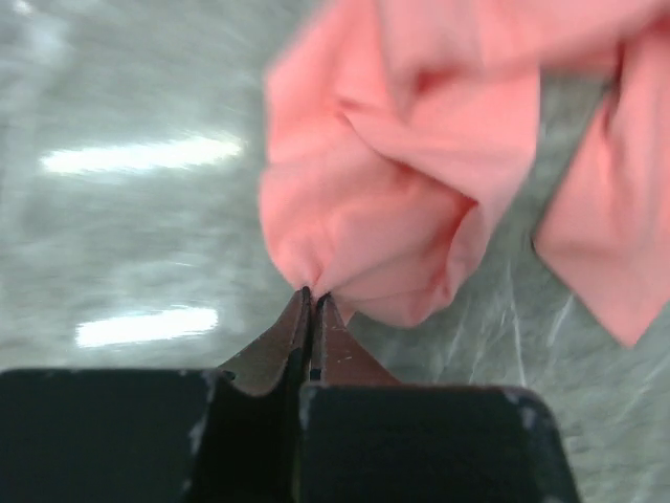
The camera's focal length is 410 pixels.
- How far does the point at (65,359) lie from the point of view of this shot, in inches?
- 7.0 inches from the camera.
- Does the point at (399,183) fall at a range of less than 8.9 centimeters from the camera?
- No
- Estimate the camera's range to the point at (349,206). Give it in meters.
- 0.159 meters, roughly.
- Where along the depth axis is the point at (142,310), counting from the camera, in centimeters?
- 18.0 centimeters or so.
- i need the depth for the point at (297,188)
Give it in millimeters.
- The point at (297,188) sits about 158 millimeters away.
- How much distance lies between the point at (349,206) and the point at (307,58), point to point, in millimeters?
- Around 60 millimeters, point to point.
